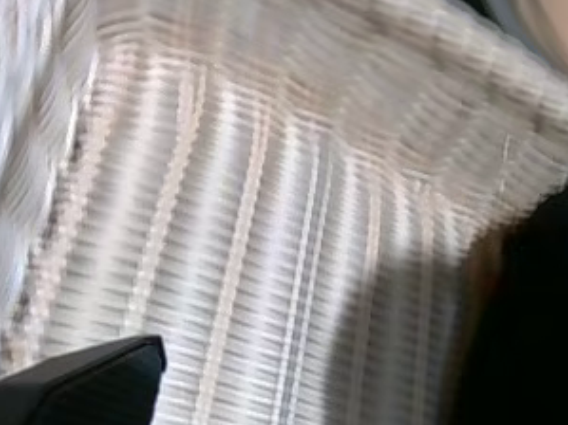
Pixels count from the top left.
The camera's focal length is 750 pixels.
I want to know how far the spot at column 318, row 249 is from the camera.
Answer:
The spot at column 318, row 249 sits about 23.7 centimetres away.
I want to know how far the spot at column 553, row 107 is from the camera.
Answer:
The spot at column 553, row 107 sits about 22.5 centimetres away.
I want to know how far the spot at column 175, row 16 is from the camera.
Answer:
The spot at column 175, row 16 sits about 21.0 centimetres away.
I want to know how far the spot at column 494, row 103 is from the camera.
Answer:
The spot at column 494, row 103 sits about 22.7 centimetres away.
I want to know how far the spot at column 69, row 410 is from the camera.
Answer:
The spot at column 69, row 410 sits about 8.5 centimetres away.
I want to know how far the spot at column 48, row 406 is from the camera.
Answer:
The spot at column 48, row 406 sits about 8.2 centimetres away.
